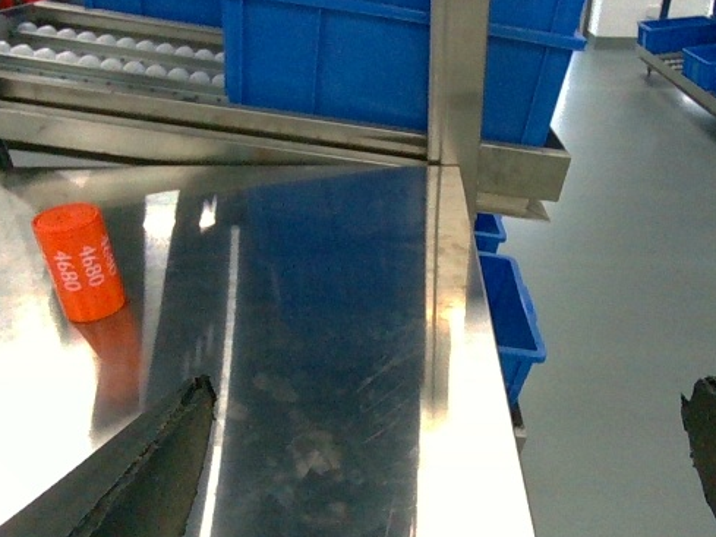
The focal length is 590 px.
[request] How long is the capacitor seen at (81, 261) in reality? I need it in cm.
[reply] 9.3 cm
